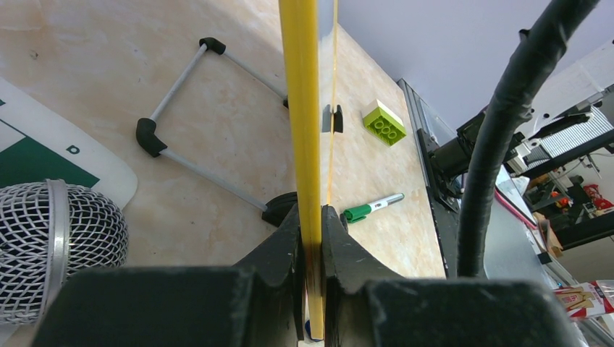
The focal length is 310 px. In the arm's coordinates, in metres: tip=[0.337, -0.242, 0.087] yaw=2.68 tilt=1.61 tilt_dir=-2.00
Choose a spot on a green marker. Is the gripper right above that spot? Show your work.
Green marker: at (355, 213)
Spot straight below the gripper: (233, 271)
Gap right in the image ≈ 0.114 m
Gap up in the image ≈ 0.092 m
Image right, in the arm's axes = (cos(yaw), sin(yaw)) = (cos(2.68), sin(2.68)) = (-0.895, 0.445)
Image up, in the arm's axes = (-sin(yaw), cos(yaw)) = (-0.445, -0.895)
Move = gap right * image right + gap up * image up = 0.114 * (-0.895, 0.445) + 0.092 * (-0.445, -0.895) = (-0.143, -0.032) m
Goal = tip + move = (0.337, -0.242) + (-0.143, -0.032) = (0.194, -0.274) m
Distance to move = sqrt((-0.143)^2 + (-0.032)^2) = 0.147 m
Lined up (within 0.02 m)? 0.147 >= 0.02, so no
